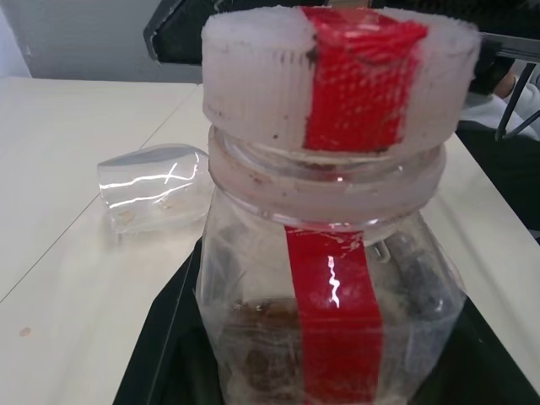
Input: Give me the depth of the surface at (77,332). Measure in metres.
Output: Roughly 0.220 metres.
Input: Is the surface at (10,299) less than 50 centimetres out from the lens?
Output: Yep.
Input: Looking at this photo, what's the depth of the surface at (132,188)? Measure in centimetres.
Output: Roughly 27.6 centimetres.
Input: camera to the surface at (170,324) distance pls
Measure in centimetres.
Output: Roughly 6.1 centimetres.
